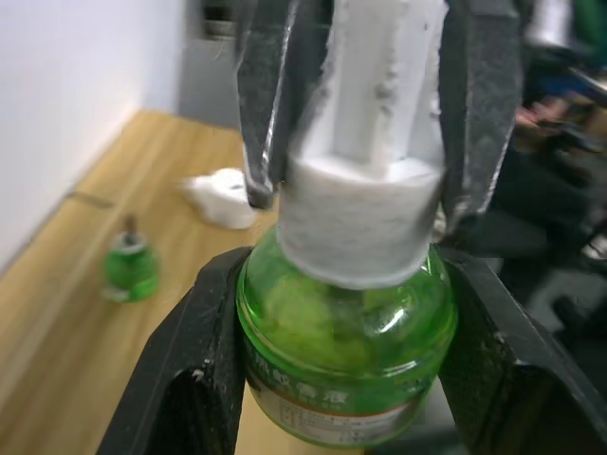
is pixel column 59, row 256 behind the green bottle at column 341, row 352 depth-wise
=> yep
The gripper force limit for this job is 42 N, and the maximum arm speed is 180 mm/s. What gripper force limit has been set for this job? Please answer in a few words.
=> 42 N
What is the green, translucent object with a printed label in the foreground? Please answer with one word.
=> Bottle
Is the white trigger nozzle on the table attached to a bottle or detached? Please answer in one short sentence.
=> It is detached from any bottle.
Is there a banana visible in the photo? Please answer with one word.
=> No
